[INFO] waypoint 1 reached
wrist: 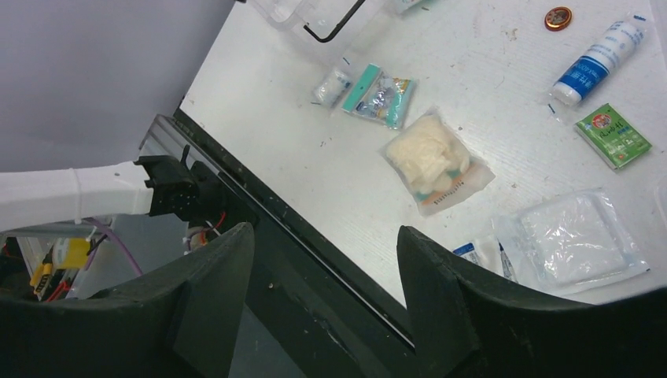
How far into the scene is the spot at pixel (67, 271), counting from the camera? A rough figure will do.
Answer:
824mm
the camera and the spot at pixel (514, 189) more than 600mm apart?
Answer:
no
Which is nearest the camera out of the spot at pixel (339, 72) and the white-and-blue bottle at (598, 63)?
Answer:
the white-and-blue bottle at (598, 63)
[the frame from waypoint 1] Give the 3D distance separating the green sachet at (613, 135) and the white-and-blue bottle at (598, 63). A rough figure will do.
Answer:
74mm
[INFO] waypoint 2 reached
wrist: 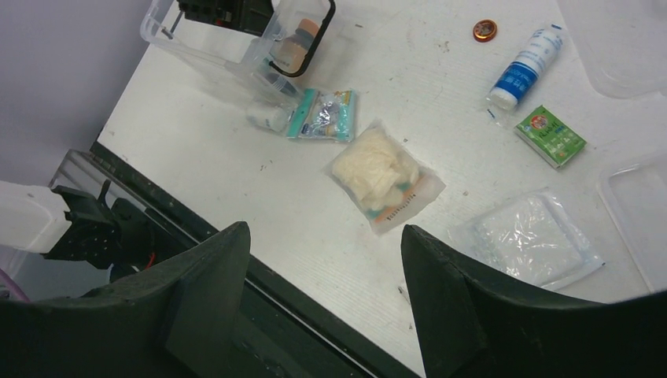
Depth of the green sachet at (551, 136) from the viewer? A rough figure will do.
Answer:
337mm
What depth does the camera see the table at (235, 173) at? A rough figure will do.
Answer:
499mm
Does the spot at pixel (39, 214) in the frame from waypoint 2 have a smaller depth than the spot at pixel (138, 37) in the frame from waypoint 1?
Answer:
yes
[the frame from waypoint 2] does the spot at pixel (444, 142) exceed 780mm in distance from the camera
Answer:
no
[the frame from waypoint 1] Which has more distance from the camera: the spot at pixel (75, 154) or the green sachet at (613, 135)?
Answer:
the spot at pixel (75, 154)
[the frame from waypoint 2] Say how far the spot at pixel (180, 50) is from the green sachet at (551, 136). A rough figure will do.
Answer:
461mm
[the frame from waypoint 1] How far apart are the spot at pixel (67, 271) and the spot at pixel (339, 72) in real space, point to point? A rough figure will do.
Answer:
821mm
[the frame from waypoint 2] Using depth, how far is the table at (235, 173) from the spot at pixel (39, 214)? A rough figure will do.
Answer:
228mm
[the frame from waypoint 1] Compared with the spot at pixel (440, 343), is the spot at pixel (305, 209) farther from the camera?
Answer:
yes
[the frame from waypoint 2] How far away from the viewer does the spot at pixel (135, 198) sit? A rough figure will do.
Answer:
566mm
